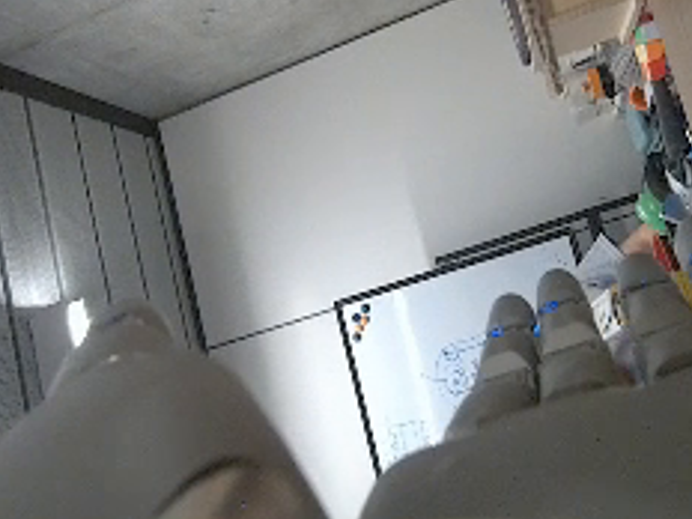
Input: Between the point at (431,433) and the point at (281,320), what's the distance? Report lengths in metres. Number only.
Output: 0.71
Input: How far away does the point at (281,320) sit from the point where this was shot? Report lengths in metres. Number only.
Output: 2.47
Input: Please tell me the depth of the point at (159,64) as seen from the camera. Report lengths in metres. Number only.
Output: 2.27
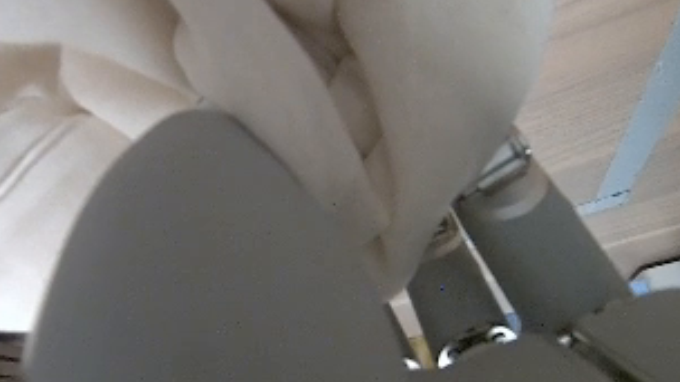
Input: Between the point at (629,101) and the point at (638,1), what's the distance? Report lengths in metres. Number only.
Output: 0.06
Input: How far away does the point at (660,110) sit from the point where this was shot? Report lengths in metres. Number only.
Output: 0.25
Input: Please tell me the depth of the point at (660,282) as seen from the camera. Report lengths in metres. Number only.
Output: 0.51
